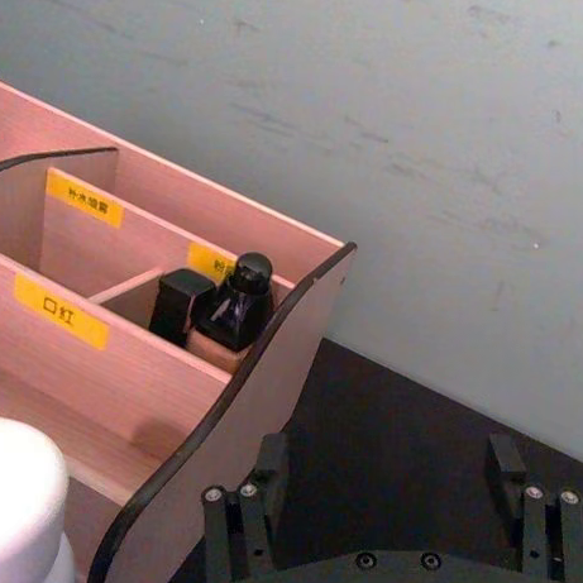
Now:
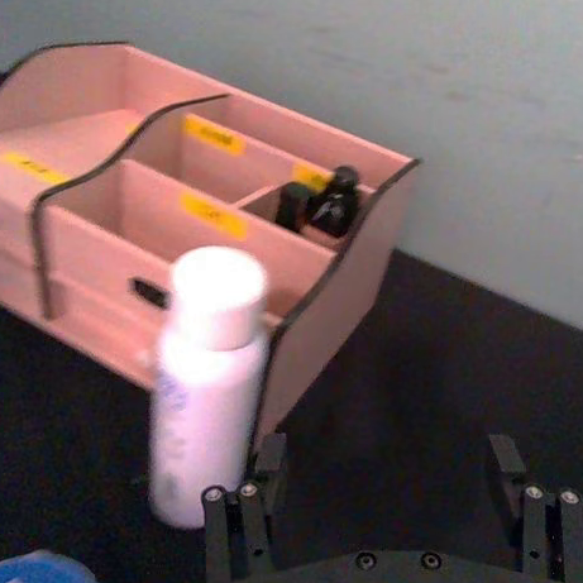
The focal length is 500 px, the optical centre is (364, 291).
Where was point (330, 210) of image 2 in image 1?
[232, 310]
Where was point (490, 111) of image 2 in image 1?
[436, 189]
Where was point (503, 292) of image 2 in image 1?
[447, 393]
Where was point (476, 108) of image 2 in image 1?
[420, 184]
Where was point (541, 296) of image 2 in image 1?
[491, 399]
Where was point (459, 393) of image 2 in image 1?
[398, 543]
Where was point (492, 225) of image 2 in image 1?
[436, 316]
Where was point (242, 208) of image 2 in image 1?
[105, 304]
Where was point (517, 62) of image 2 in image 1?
[468, 137]
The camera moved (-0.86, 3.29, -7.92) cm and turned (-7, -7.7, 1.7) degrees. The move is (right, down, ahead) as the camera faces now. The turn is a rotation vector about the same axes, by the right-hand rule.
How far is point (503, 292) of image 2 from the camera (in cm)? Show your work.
In image 1: (447, 393)
Lens distortion: small
Corrected for the turn = (447, 393) rotated by (7, 7.7, -1.7) degrees = (518, 329)
Shift in y = 329 - 292 = 37 px
Pixels from centre = 329 - 291 = 38 px
Depth = (focal length * move down - pixels from centre * move ahead) / shift = (500 * 3.29 - 38 * (-7.92)) / 37 = (1645 - (-300.96)) / 37 = 1945.96 / 37 = 52.6 cm
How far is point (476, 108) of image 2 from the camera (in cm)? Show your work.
In image 1: (420, 184)
Lens distortion: small
Corrected for the turn = (420, 184) rotated by (7, 7.7, -1.7) degrees = (488, 112)
Shift in x = 488 - 476 = 12 px
Pixels from centre = 488 - 364 = 124 px
Depth = (focal length * move right - pixels from centre * move ahead) / shift = (500 * (-0.86) - 124 * (-7.92)) / 12 = (-430 - (-982.08)) / 12 = 552.08 / 12 = 46.0 cm
